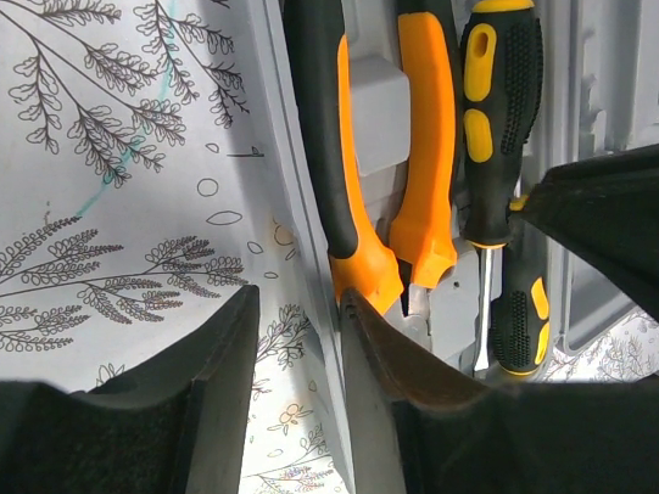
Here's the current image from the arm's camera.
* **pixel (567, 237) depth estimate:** 15 cm
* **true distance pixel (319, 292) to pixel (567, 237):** 8 cm
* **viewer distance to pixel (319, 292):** 15 cm
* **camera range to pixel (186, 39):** 12 cm
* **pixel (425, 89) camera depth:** 15 cm
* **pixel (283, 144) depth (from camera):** 12 cm
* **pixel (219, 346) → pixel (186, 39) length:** 8 cm
